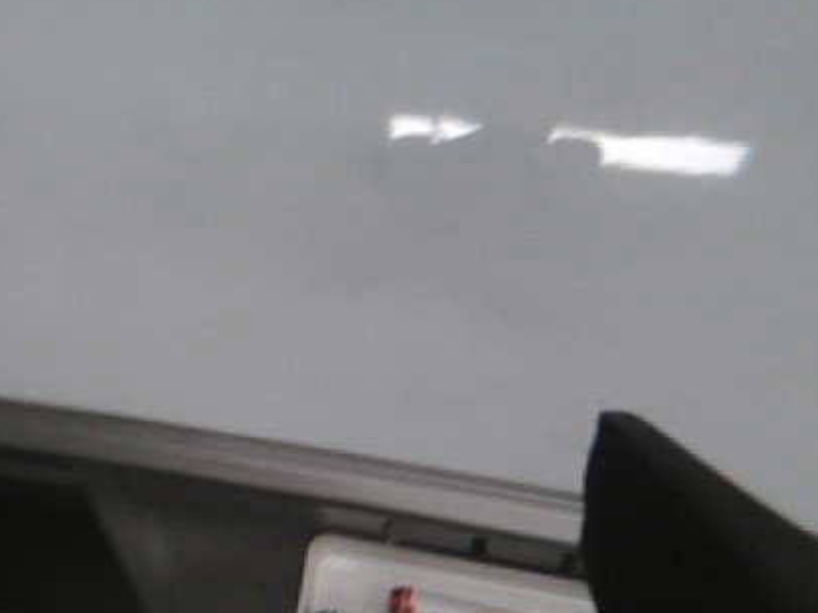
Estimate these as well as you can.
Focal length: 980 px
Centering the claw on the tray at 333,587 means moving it 0.024 m right and 0.254 m down.
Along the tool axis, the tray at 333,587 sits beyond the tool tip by 0.278 m.
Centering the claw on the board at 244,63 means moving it 0.013 m left and 0.005 m up.
